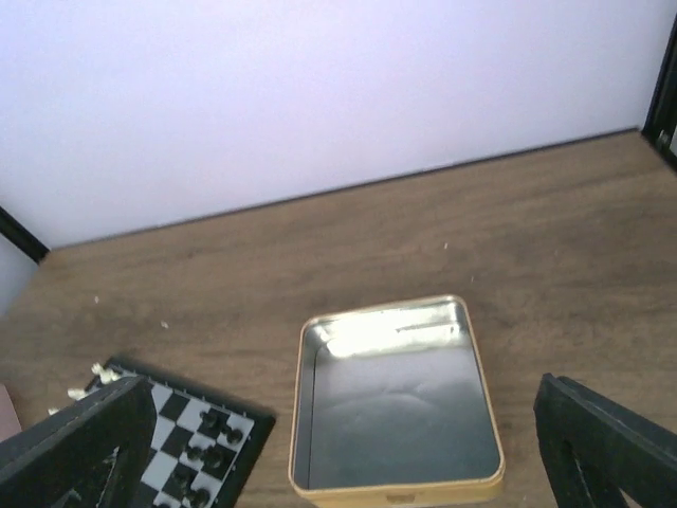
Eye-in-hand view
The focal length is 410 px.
fingers to the board at x=201, y=418 forward along the tool axis (mm) = 269
finger alignment to the board at x=201, y=418 (mm; count right and up as positive) = [-158, -295]
